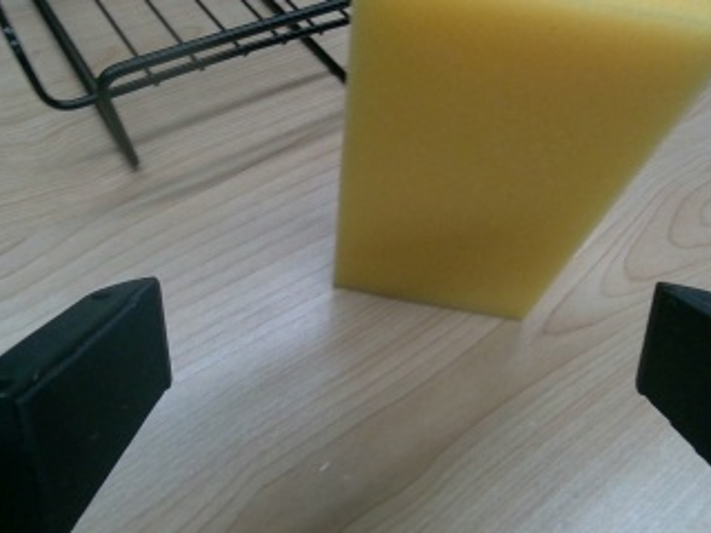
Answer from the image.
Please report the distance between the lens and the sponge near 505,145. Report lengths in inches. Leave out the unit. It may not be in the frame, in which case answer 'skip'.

4.3

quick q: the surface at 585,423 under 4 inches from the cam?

Nope.

